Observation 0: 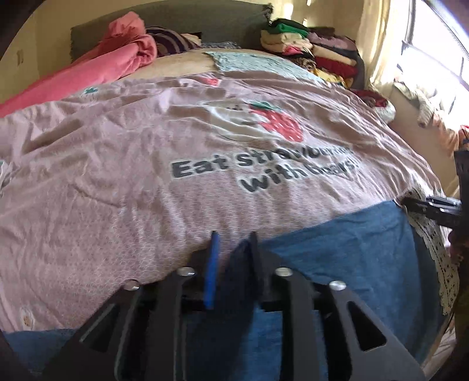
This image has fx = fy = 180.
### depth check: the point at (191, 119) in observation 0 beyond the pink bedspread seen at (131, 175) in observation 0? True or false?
True.

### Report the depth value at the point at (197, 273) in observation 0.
7.6 cm.

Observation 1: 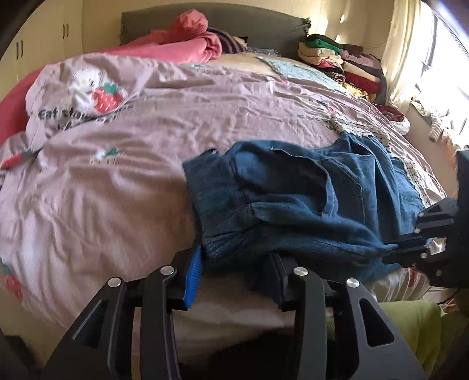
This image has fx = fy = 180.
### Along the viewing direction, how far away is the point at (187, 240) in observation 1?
14.3 cm.

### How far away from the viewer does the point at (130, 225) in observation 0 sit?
12.2 cm.

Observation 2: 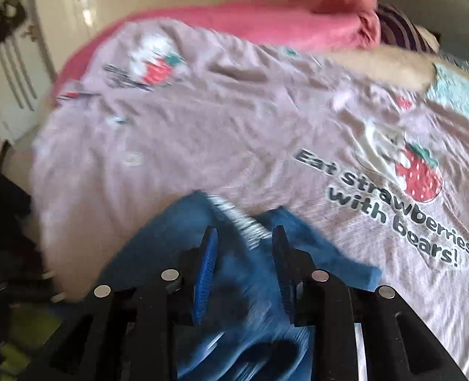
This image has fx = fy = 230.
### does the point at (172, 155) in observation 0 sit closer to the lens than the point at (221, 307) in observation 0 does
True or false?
False.

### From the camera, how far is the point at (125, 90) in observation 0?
29.4 cm.

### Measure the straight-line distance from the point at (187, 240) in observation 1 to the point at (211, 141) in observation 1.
15.0 cm.

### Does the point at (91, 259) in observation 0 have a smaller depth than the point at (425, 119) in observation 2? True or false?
True.

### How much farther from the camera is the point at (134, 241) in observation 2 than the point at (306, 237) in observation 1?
7.3 cm.

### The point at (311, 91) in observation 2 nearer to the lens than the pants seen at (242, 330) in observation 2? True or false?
False.

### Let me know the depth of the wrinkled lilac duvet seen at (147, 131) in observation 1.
24.4 cm.

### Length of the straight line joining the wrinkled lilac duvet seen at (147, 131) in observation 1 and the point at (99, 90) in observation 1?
20.2 cm.

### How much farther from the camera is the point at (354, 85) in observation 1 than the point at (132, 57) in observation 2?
84.9 cm.

